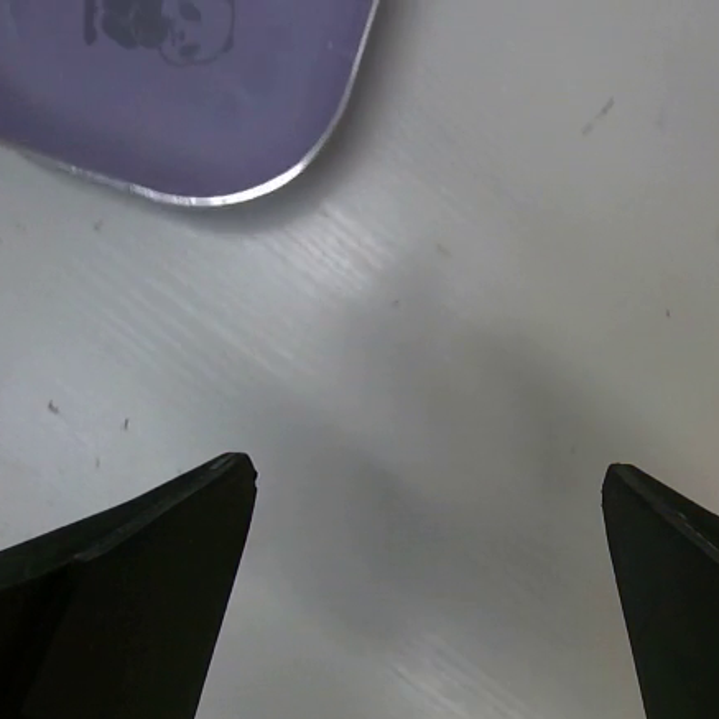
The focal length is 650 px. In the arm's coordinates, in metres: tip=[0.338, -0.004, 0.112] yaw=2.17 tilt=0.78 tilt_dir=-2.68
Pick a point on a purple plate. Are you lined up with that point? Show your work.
Purple plate: pixel (190, 102)
Going straight down, the gripper lands at: (401, 415)
Error right in the picture ≈ -0.073 m
Error up in the picture ≈ 0.111 m
Picture right, in the arm's axes = (cos(yaw), sin(yaw)) = (cos(2.17), sin(2.17)) = (-0.564, 0.826)
Picture up, in the arm's axes = (-sin(yaw), cos(yaw)) = (-0.826, -0.564)
Move = error right × picture right + error up × picture up = -0.073 × (-0.564, 0.826) + 0.111 × (-0.826, -0.564) = (-0.051, -0.123) m
New position = tip + move = (0.338, -0.004) + (-0.051, -0.123) = (0.287, -0.127) m
Length of the move = √((-0.051)² + (-0.123)²) = 0.133 m
Lined up (within 0.02 m)? 0.133 ≥ 0.02, so no
